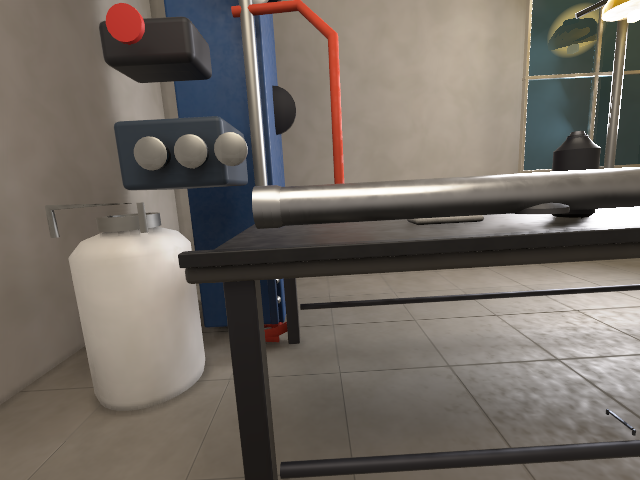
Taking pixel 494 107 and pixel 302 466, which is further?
pixel 494 107

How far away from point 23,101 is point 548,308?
11.265 ft

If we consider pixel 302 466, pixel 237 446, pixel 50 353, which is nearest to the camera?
pixel 302 466

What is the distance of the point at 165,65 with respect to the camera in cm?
122.8

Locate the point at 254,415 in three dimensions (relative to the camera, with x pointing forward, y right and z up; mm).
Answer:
(736, -153, -409)

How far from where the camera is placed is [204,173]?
1.260 m

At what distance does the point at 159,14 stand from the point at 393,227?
11.674 feet

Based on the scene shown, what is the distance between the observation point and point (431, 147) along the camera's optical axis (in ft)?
11.139

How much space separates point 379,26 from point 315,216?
319.8cm

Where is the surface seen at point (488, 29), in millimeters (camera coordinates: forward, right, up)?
(3208, 1712, 2139)

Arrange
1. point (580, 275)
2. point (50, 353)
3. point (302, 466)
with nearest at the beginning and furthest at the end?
point (302, 466) → point (50, 353) → point (580, 275)

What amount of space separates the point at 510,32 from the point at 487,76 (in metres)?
0.464

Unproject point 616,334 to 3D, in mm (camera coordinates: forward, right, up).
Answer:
(1798, 1689, -538)

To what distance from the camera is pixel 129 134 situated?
123.1 centimetres

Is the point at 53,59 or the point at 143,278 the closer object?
the point at 143,278

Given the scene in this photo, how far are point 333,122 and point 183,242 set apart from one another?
916mm

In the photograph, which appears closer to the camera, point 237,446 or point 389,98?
point 237,446

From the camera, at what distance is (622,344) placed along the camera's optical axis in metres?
1.692

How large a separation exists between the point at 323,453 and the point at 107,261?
3.613 ft

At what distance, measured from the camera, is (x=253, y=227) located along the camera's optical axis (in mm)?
1236

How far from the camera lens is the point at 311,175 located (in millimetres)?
3424

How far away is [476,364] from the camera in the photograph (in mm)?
1585

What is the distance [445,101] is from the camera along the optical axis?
10.887 feet
